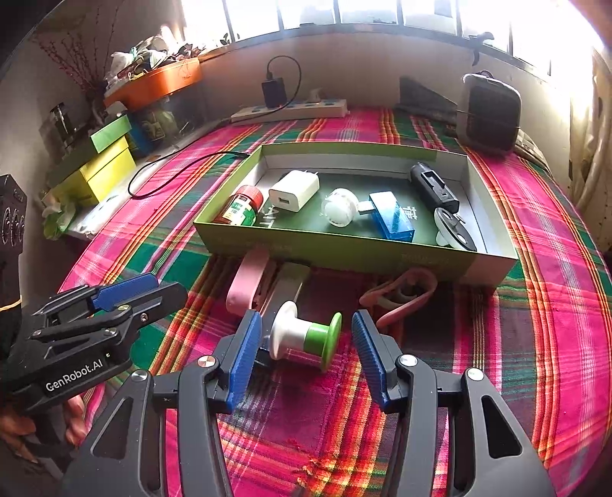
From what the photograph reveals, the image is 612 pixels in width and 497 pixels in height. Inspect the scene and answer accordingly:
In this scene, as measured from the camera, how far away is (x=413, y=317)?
0.135m

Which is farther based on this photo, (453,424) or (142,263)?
(142,263)

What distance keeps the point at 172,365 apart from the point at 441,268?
19.2 centimetres

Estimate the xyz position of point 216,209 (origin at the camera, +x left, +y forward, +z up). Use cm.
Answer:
(7.7, 19.2, 4.1)

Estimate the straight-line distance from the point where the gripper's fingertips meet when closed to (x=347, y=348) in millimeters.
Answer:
30

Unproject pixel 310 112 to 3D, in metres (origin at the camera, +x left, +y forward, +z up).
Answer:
(-0.012, 0.412, 0.290)

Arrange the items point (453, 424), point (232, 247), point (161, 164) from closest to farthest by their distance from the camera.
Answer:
1. point (453, 424)
2. point (232, 247)
3. point (161, 164)

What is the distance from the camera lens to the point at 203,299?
0.166m

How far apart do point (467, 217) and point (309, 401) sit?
0.667ft

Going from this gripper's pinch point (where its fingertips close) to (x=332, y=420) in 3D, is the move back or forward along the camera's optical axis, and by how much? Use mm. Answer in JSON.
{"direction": "back", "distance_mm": 26}

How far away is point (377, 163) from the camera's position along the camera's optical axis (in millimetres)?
234

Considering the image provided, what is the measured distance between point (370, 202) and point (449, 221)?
0.226 ft

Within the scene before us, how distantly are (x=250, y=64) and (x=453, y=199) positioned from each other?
1.888 ft

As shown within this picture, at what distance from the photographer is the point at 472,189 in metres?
0.187

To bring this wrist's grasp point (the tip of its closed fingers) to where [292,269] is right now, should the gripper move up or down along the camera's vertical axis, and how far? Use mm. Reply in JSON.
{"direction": "up", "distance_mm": 28}

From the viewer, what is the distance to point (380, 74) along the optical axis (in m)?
0.388

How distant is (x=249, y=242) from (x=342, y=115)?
1.229ft

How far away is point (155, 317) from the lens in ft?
0.375

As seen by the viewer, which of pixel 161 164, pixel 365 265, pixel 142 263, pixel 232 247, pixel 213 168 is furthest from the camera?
pixel 161 164

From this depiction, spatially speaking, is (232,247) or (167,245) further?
(167,245)

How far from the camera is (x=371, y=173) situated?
241mm

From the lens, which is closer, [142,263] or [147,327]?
[147,327]

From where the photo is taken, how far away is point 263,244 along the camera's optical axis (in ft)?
0.535

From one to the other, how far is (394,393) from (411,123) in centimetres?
46.1

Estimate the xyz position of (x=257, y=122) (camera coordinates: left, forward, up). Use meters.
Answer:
(0.102, 0.450, 0.294)

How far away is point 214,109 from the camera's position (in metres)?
0.549

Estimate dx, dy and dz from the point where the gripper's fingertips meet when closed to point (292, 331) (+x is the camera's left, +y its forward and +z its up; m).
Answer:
(0.007, -0.015, -0.001)
